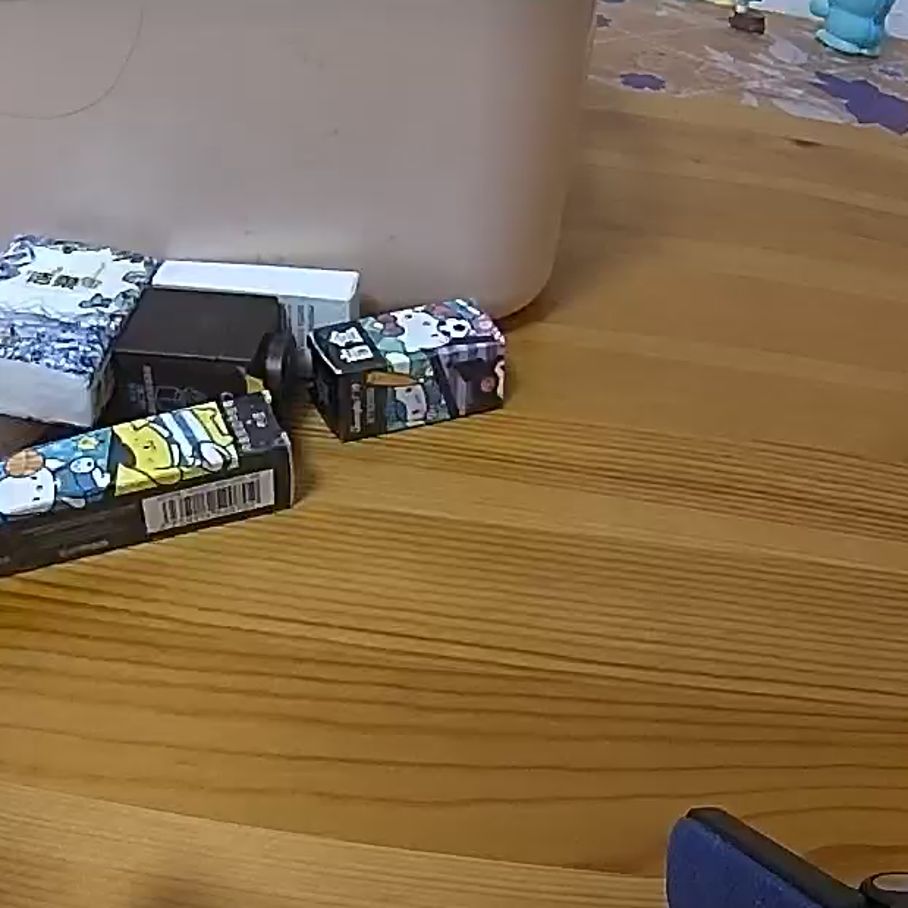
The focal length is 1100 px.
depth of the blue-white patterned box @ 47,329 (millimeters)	281
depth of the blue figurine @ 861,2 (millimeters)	540
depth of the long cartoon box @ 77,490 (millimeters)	262
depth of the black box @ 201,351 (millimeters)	288
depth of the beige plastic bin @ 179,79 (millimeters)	285
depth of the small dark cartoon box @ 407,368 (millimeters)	296
